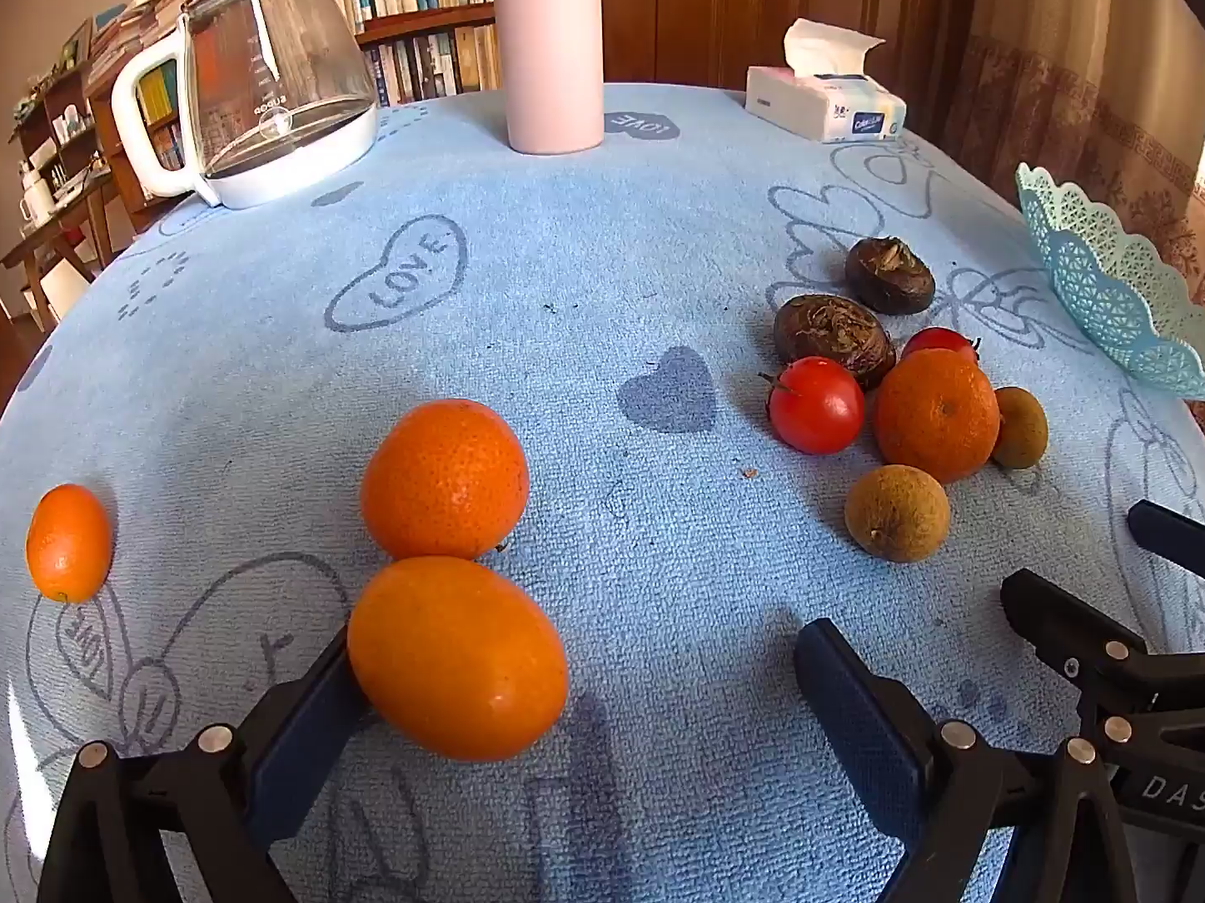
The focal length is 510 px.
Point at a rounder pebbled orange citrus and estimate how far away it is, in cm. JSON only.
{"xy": [445, 479], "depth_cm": 9.8}
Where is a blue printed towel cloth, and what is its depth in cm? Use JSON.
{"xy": [507, 309], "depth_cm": 17.8}
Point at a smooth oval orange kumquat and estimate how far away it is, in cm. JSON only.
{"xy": [457, 658], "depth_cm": 7.8}
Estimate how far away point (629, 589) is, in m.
0.12
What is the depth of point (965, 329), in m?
0.17
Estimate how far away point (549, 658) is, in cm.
8.5
